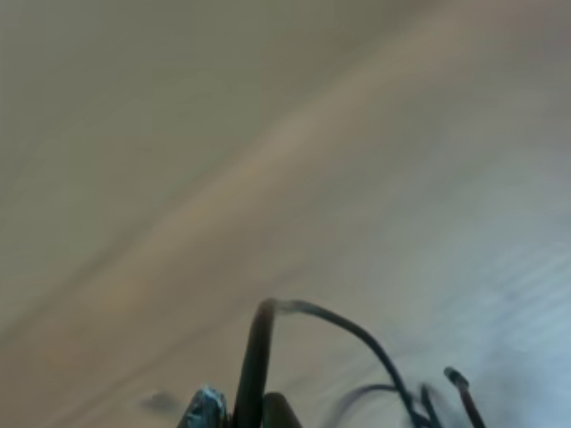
Query: Tell me which of the point at (380,29) and the point at (546,251) sits nearer to the lens.
Result: The point at (546,251).
Query: Find the depth of the point at (176,156). In cm, please. No need to be exact.
Result: Roughly 59 cm.
Query: How far is the point at (546,251) located from the point at (444,346) in cm? No need to be exact.
Result: Roughly 10 cm.
